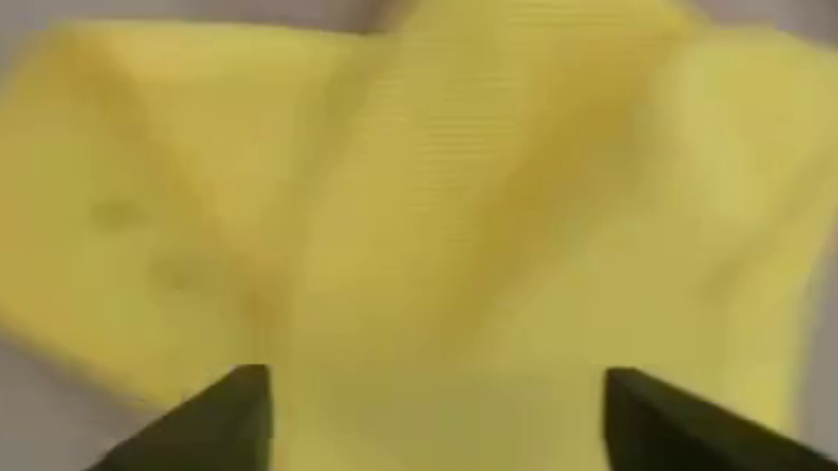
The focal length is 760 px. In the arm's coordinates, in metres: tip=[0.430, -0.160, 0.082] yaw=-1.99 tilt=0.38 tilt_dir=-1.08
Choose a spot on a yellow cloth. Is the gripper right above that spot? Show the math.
Yellow cloth: at (414, 242)
Going straight down, the gripper lands at: (350, 327)
Offset right in the picture ≈ 0.014 m
Offset up in the picture ≈ 0.020 m
Picture right, in the arm's axes = (cos(yaw), sin(yaw)) = (cos(-1.99), sin(-1.99)) = (-0.407, -0.913)
Picture up, in the arm's axes = (-sin(yaw), cos(yaw)) = (0.913, -0.407)
Move = offset right × picture right + offset up × picture up = 0.014 × (-0.407, -0.913) + 0.020 × (0.913, -0.407) = (0.013, -0.021) m
Target = tip + move = (0.430, -0.160) + (0.013, -0.021) = (0.443, -0.181) m
Length of the move = √(0.013² + (-0.021)²) = 0.025 m
Lined up (within 0.02 m)? 0.025 ≥ 0.02, so no
